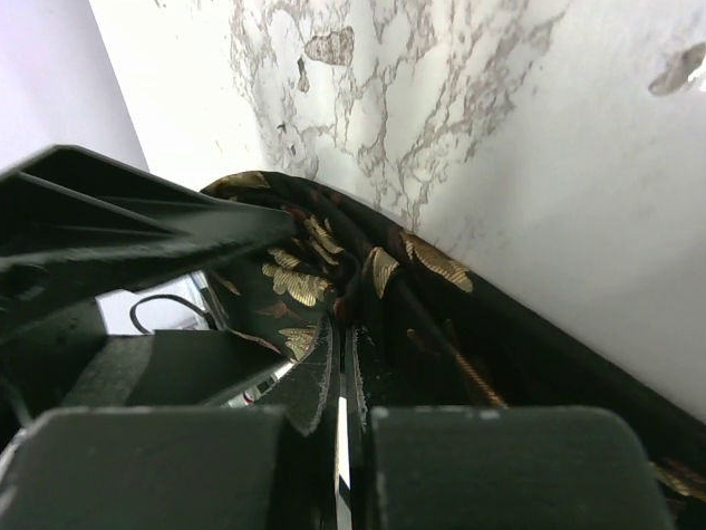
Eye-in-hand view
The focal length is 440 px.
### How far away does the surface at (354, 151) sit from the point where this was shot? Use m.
Roughly 0.13 meters from the viewpoint.

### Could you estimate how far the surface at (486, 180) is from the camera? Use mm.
I'd estimate 90 millimeters.

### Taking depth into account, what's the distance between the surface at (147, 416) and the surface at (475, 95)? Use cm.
Best guess: 8 centimeters.

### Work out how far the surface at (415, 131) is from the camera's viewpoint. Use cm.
The camera is 10 centimeters from the surface at (415, 131).

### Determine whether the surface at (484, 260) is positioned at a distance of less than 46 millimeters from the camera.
no

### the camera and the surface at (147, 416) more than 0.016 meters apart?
yes

